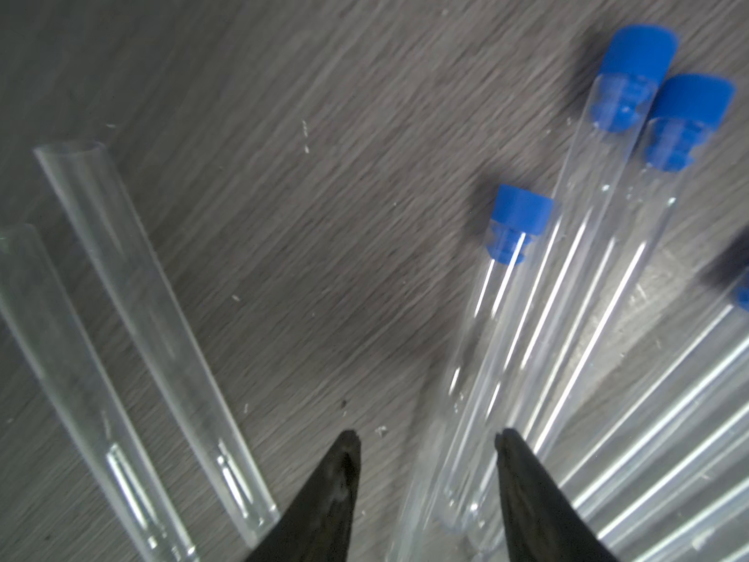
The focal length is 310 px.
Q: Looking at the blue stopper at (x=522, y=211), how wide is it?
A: 0.6 inches
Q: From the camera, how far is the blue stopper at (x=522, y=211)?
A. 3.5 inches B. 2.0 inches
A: A. 3.5 inches
